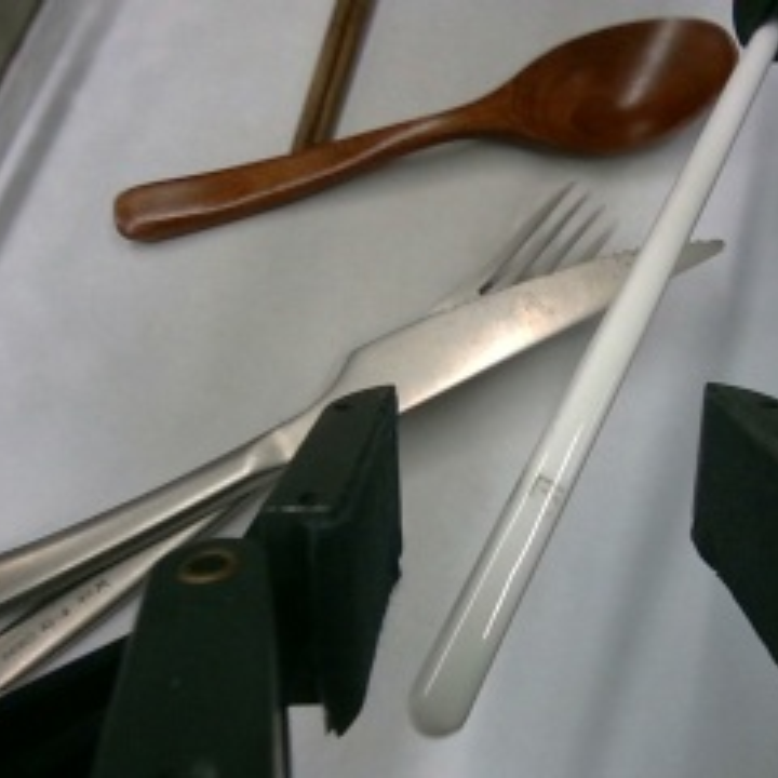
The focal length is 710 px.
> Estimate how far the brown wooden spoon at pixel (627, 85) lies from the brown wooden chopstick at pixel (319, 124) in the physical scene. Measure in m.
The straight-line distance between the brown wooden chopstick at pixel (319, 124) and the brown wooden spoon at pixel (627, 85) is 0.091 metres.
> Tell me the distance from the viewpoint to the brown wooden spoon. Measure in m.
The distance from the camera to the brown wooden spoon comes out to 0.198 metres.
